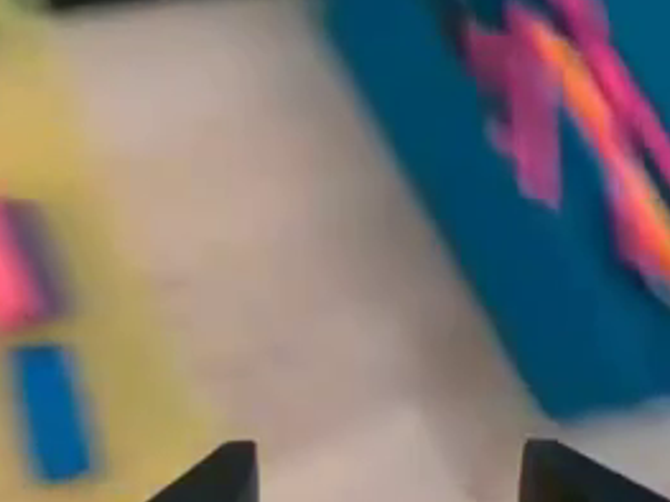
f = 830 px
real length of the blue eraser at (44, 368)	4.7 cm
the blue eraser at (44, 368) measured width	2.1 cm
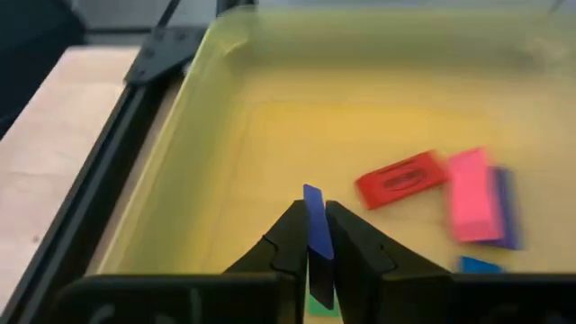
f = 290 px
real length of the pink block eraser at (474, 217)	5.2 cm
